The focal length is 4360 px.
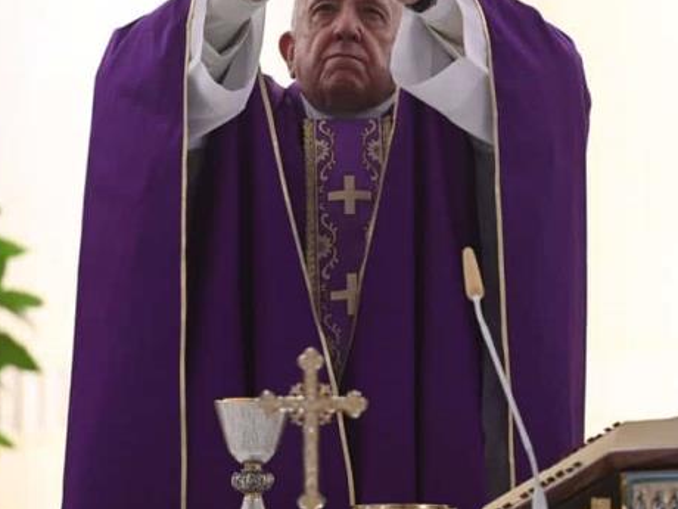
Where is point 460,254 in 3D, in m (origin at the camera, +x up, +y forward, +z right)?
(0.00, 6.90, 0.19)

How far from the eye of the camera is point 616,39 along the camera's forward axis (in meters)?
14.4

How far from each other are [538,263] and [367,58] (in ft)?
2.52

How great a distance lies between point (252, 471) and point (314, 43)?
77.0 inches

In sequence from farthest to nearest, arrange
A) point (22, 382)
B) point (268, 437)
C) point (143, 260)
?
point (22, 382) → point (143, 260) → point (268, 437)

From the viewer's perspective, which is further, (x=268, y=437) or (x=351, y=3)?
(x=351, y=3)

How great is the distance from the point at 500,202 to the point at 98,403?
2.22 ft

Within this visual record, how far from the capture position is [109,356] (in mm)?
6444

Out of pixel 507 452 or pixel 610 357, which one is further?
pixel 610 357

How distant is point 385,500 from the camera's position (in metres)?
6.72

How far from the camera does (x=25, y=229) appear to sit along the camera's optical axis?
14003mm

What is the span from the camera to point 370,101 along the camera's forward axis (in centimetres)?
731

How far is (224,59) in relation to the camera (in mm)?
6710

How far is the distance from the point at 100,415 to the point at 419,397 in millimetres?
610

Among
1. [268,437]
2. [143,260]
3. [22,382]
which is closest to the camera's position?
[268,437]

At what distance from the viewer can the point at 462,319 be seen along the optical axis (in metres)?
6.83

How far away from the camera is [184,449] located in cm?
639

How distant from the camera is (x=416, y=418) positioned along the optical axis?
6837 millimetres

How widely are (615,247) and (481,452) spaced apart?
773 cm

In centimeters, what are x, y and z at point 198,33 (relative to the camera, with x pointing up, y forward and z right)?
(33, 660, -21)

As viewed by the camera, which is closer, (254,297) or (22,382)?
(254,297)

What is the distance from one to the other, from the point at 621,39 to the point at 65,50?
1.84 m

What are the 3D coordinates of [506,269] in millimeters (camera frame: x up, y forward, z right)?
(-22, 6574, 252)
